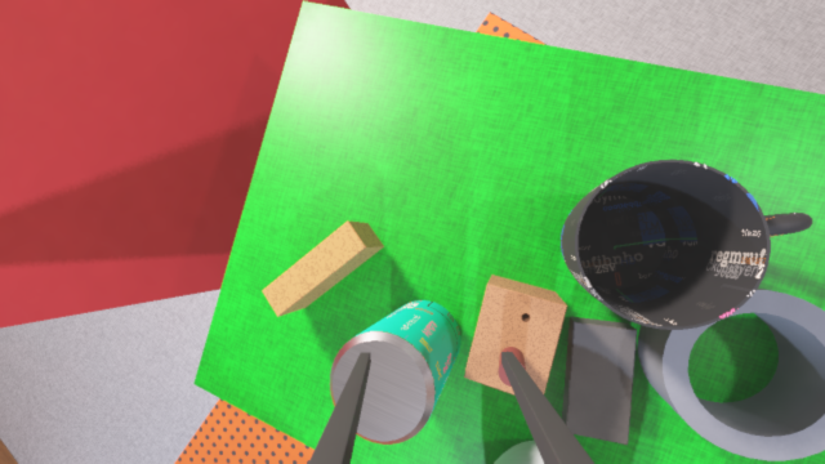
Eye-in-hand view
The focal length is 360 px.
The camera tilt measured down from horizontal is 75 deg.
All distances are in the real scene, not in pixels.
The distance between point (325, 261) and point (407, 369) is 0.133 m.
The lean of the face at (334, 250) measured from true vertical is 90 deg.
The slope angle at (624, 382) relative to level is 1 deg.
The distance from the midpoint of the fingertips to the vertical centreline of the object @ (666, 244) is 0.123 m.
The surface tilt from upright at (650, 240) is 90 deg.
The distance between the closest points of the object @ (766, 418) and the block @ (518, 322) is 0.067 m.
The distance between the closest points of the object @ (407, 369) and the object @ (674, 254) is 0.098 m.
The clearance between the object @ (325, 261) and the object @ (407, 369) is 0.055 m.
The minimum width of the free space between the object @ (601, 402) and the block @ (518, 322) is 0.015 m.
